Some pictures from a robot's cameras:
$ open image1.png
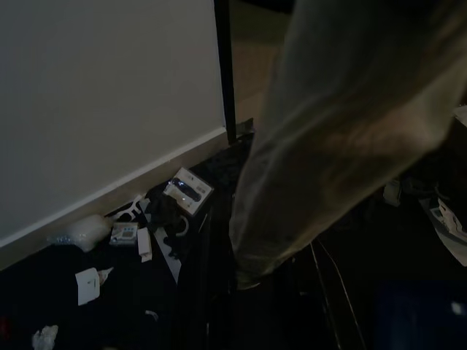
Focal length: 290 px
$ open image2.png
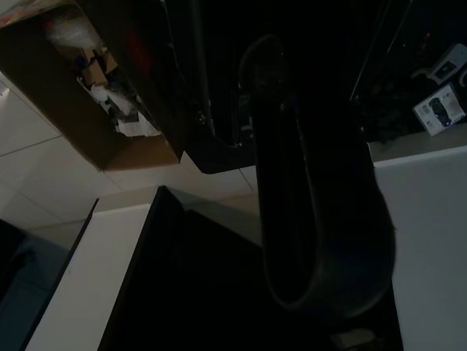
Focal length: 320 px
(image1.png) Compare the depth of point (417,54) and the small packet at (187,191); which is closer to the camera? Point (417,54)
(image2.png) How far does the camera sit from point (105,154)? ~0.785 m
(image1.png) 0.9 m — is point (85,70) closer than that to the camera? Yes
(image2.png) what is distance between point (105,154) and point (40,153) ~0.345 m
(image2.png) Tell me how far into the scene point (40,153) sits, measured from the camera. ~0.985 m
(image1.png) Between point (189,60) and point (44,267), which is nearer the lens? Point (189,60)
